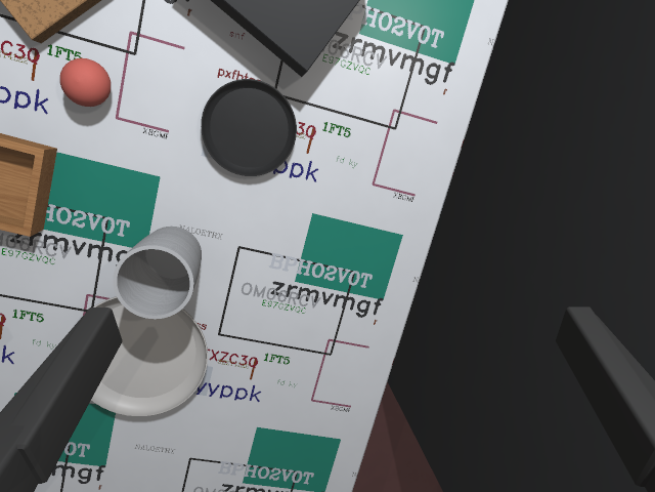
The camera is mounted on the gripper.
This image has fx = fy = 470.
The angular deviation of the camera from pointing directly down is 17 degrees.
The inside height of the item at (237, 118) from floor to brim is 1 cm.
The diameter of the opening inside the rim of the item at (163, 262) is 6 cm.
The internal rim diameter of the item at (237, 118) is 9 cm.
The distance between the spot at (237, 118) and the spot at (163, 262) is 16 cm.
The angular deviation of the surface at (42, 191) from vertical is 1 degree.
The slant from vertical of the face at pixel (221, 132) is 90 degrees.
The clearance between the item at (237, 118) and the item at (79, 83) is 8 cm.
